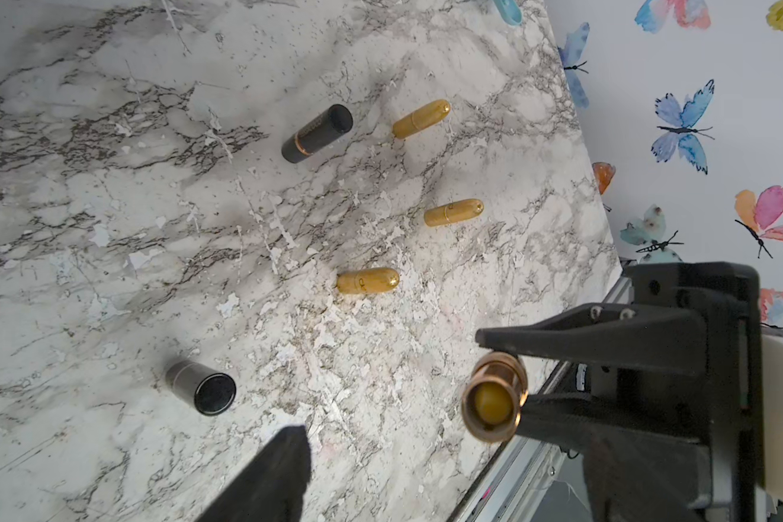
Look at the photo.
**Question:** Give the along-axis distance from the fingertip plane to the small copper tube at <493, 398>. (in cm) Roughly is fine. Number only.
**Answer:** 3

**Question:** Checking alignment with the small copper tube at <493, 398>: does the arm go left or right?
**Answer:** right

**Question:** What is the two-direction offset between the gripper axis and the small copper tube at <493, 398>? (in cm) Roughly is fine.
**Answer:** right: 2, down: 2

